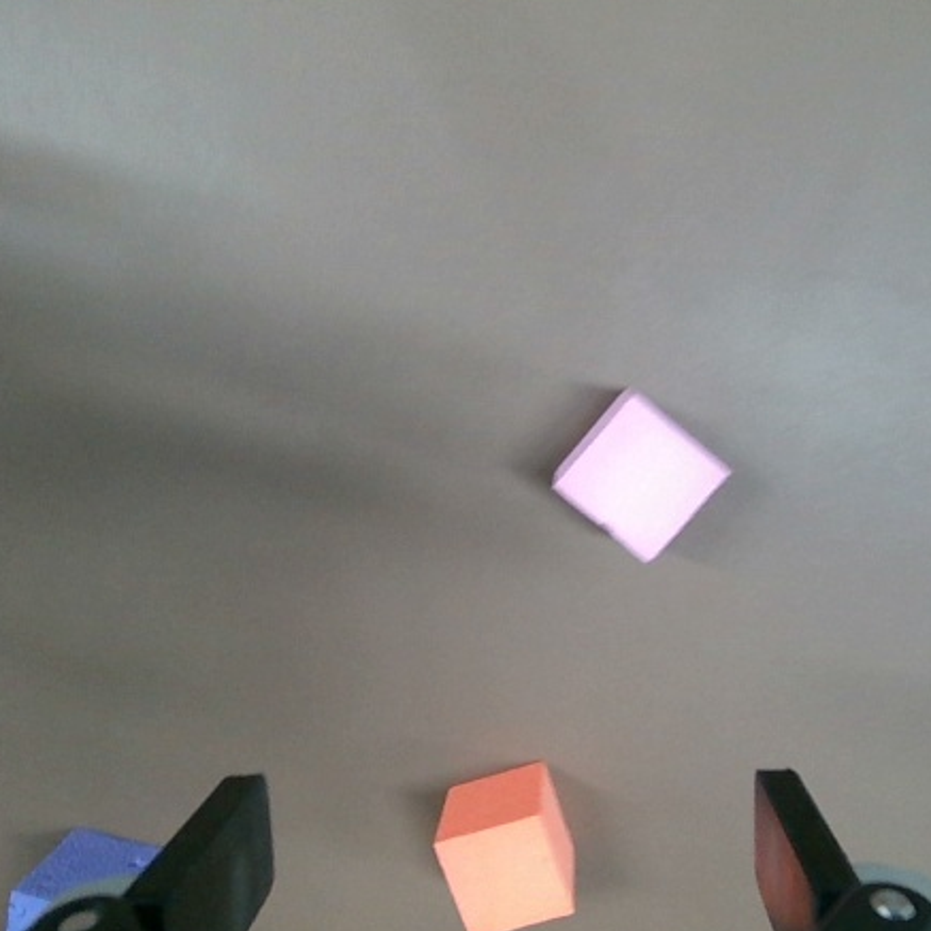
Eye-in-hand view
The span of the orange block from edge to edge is 77 mm.
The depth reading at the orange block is 435 mm.
